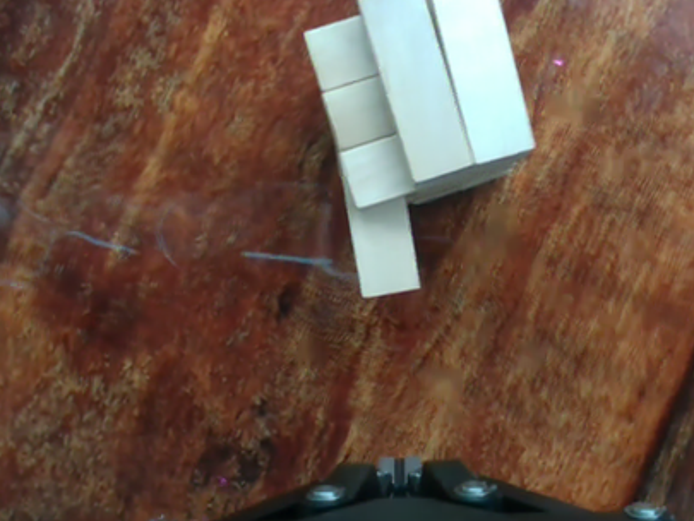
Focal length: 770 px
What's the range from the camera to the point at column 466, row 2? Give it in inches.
11.7
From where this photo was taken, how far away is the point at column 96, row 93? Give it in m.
0.410
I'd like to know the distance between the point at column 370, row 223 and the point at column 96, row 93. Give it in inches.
6.8
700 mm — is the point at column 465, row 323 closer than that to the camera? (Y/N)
Y
